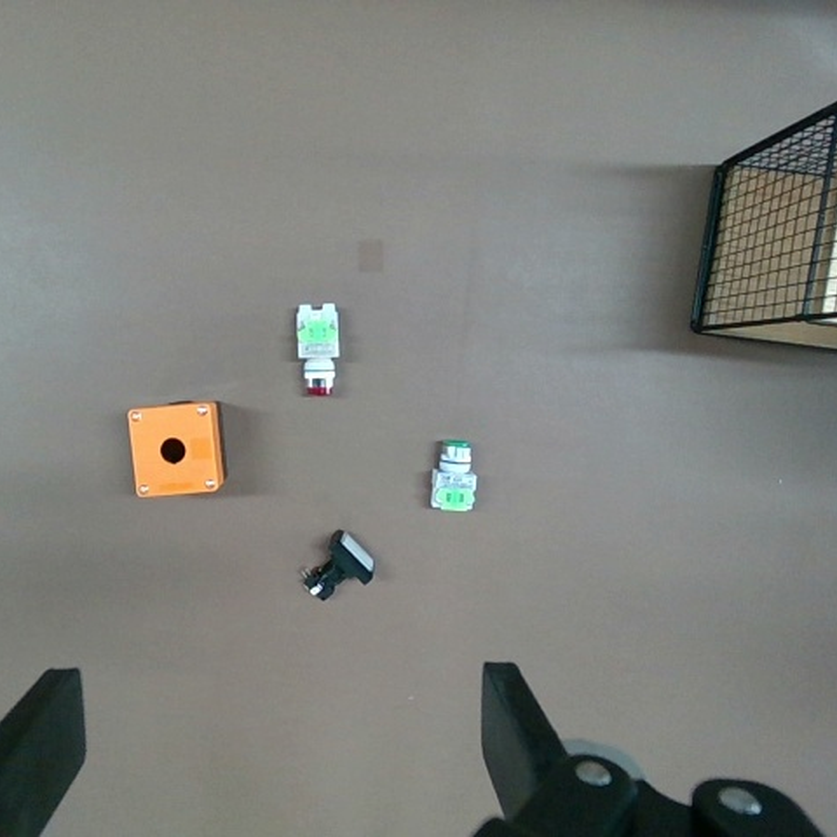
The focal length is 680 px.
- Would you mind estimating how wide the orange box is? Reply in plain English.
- Measured across, the orange box comes to 0.076 metres.
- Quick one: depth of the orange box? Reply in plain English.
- The orange box sits 0.583 metres from the camera.
